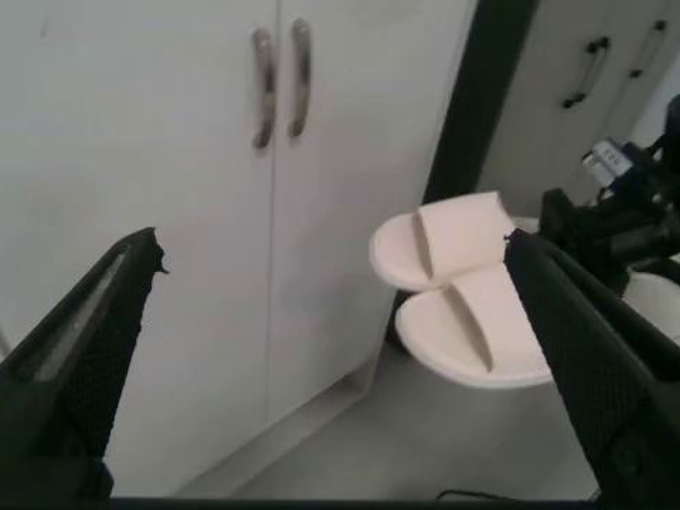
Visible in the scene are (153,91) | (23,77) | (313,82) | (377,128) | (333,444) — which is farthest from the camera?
(333,444)

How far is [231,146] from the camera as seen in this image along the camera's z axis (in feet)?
0.909

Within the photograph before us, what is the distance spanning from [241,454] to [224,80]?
1.476 feet

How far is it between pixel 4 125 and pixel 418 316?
0.234m

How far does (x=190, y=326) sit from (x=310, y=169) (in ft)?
0.480

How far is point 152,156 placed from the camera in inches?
9.36

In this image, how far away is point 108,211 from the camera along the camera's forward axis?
0.232 m

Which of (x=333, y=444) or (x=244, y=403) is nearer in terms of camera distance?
(x=244, y=403)

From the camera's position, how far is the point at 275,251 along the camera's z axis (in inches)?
14.21

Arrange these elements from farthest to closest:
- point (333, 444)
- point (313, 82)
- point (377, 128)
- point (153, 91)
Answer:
point (333, 444), point (377, 128), point (313, 82), point (153, 91)

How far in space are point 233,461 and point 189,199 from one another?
15.14 inches

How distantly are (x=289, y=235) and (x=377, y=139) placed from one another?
110mm

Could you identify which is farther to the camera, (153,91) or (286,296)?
(286,296)

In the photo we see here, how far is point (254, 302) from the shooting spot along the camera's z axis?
1.225 ft

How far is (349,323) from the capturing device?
52.8 cm

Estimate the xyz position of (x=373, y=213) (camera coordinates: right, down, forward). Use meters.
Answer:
(0.030, -0.039, 0.443)

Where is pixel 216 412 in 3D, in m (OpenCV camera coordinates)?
(-0.116, 0.147, 0.417)

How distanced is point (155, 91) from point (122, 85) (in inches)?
0.69

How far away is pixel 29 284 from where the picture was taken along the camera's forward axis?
0.706ft

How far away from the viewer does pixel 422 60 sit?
1.263 ft

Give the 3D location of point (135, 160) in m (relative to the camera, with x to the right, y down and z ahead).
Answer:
(-0.107, -0.049, 0.231)

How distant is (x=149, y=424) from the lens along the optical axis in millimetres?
349

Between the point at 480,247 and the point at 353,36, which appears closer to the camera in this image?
the point at 353,36
